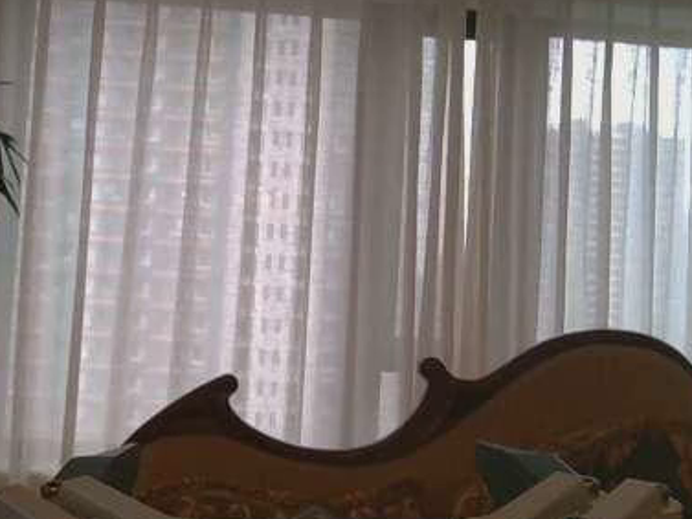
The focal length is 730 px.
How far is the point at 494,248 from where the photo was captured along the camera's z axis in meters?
2.695

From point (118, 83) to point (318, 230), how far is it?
0.881m

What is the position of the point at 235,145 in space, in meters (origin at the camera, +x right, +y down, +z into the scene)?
(-0.394, -0.405, 2.567)

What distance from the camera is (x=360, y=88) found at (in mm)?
2658

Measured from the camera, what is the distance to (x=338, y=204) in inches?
102.59

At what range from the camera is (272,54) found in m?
2.618

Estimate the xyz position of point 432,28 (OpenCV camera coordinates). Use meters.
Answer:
(0.309, -0.846, 2.729)

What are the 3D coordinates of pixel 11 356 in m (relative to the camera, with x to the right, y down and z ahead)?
(-1.157, 0.336, 2.392)

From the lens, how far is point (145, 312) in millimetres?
2465

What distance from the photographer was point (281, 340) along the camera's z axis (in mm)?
2529

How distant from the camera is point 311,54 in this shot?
264.2 cm

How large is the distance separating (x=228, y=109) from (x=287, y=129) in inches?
8.70

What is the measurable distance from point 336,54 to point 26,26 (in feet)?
3.641

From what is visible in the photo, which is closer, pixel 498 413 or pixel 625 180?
pixel 498 413

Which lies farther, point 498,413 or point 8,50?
point 8,50

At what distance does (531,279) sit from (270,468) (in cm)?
132.4

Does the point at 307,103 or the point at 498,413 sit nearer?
the point at 498,413

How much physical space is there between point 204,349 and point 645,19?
2.053 metres

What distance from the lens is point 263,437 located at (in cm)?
189.9

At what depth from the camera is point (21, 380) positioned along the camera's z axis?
2.378 metres

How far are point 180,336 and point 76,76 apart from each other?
996 mm
